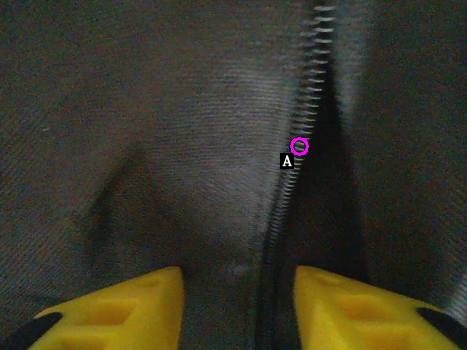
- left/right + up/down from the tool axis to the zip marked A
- Correction is 1.7 centimeters to the right and 4.2 centimeters up.
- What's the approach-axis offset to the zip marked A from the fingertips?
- 1.1 centimeters from the fingertips.
